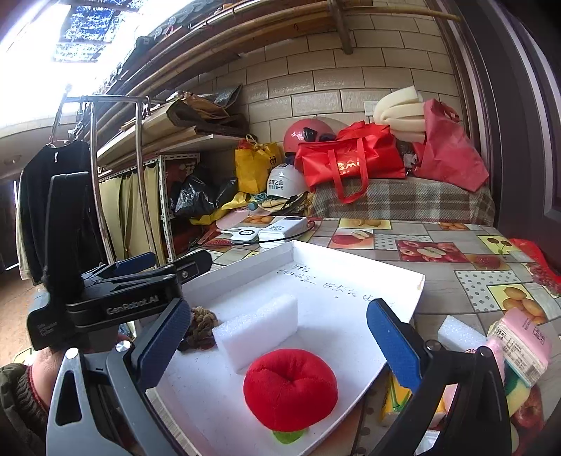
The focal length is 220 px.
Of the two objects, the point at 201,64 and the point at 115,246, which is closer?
the point at 201,64

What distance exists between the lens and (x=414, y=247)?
0.412 m

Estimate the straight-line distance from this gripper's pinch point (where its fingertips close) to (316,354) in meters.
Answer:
0.108

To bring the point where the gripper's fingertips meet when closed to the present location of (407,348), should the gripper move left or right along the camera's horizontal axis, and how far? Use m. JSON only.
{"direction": "right", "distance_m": 0.050}

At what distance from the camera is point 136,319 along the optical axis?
10.2 centimetres

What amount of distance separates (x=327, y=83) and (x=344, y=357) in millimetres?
1194

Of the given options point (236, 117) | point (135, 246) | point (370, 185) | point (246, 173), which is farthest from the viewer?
point (135, 246)

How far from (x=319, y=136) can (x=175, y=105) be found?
0.610 meters

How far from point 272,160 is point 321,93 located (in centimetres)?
46.9

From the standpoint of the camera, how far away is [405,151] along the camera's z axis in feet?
2.462

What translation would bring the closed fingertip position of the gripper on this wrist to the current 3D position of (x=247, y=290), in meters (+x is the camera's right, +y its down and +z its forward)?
(-0.047, 0.043, 0.192)

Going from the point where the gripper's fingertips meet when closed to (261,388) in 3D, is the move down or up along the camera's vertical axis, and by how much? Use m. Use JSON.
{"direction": "down", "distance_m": 0.063}

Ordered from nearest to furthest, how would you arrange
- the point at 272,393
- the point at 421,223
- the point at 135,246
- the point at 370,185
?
the point at 272,393 → the point at 421,223 → the point at 370,185 → the point at 135,246

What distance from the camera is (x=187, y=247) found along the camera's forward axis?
46.24 inches

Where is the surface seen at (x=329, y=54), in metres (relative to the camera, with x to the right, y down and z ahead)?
(0.279, -0.993, 0.834)

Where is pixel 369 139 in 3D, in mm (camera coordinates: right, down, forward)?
(320, -346, 655)

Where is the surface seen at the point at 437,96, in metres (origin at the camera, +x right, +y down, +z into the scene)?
(0.807, -0.714, 0.684)

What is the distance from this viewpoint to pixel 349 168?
689 mm

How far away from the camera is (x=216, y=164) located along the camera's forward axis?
1.242 metres

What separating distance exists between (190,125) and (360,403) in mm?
948

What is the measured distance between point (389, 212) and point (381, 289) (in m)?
0.515

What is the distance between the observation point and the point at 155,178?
3.152ft

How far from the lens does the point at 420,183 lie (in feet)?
2.006

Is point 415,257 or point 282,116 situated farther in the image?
point 282,116

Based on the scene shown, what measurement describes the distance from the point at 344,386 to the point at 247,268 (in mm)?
236

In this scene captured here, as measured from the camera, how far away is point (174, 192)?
1.036 meters
